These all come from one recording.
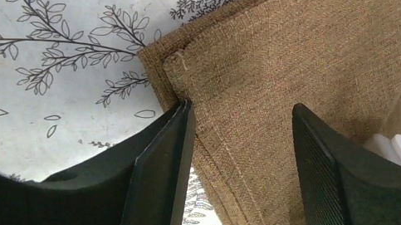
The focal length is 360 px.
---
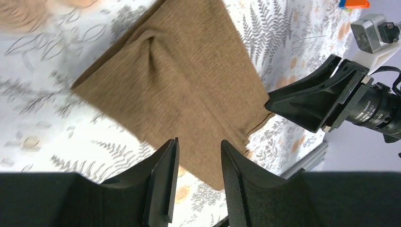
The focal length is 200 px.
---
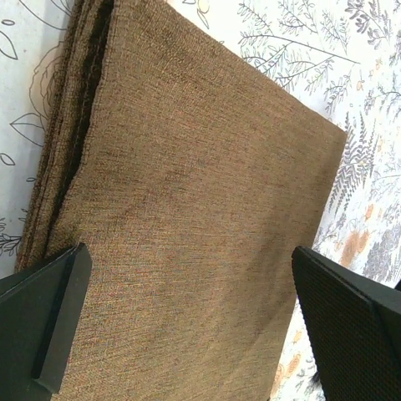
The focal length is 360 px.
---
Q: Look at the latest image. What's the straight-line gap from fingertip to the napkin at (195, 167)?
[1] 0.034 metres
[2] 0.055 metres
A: 2
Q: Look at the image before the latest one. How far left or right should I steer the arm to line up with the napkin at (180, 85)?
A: 0.019 metres to the left
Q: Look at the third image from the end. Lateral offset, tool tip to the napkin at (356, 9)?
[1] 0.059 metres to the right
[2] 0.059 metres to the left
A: 1
